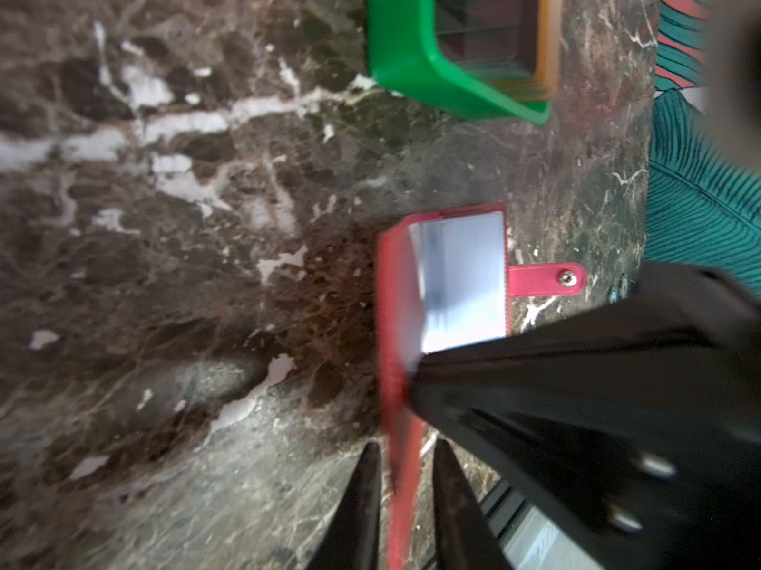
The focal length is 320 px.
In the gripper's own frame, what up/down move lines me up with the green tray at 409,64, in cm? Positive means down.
-9.9
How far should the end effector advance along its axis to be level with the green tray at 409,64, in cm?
7.1
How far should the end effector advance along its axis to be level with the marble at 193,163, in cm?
3.8
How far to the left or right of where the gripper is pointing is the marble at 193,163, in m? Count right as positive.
-0.061
